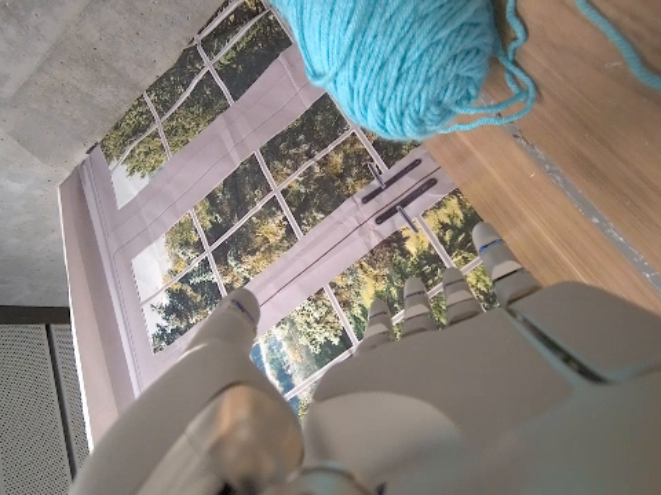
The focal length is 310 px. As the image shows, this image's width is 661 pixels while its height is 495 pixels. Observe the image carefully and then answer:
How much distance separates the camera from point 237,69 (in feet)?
2.528

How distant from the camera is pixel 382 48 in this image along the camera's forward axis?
0.168 m

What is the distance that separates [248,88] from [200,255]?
37.4cm

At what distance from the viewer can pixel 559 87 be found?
16.7 cm

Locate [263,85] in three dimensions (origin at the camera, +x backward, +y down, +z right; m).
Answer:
(-0.734, -0.342, -0.150)

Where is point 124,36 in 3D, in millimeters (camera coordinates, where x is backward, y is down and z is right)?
(-853, -497, -522)

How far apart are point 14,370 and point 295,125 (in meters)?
1.397

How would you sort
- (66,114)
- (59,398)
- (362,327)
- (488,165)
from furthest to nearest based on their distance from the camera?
(59,398), (66,114), (362,327), (488,165)

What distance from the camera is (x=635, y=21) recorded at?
11.1cm

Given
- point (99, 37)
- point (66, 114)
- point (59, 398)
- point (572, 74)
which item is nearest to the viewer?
point (572, 74)

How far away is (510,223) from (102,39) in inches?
40.43

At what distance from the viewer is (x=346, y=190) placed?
58.3 centimetres

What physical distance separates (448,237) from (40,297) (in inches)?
66.27

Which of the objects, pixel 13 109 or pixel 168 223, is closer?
pixel 168 223

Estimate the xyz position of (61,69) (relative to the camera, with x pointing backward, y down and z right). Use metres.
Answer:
(-0.849, -0.411, -0.671)

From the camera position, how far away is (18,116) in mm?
885

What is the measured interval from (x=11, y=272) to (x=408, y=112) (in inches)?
63.82

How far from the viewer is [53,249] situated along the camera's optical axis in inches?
49.01

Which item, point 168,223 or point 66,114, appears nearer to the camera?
point 168,223

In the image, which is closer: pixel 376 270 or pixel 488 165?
pixel 488 165

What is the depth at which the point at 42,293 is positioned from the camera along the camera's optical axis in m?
1.386

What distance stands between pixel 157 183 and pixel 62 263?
0.832 metres

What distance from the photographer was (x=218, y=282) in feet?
2.178
